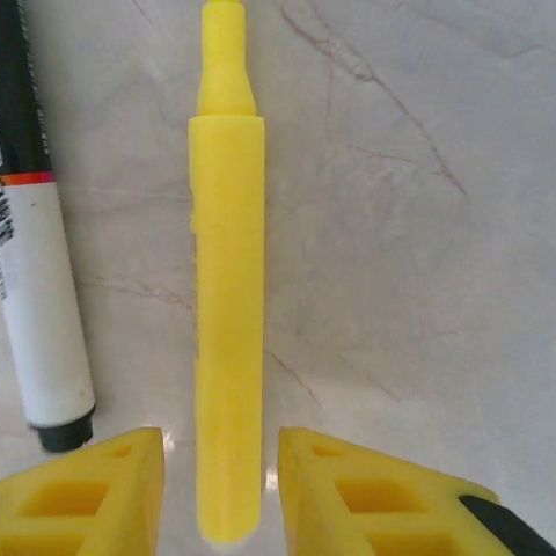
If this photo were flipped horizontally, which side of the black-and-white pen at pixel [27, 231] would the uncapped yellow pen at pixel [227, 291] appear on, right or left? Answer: left
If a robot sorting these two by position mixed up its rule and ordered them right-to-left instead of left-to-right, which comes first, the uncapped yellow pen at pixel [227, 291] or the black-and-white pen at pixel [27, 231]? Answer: the uncapped yellow pen
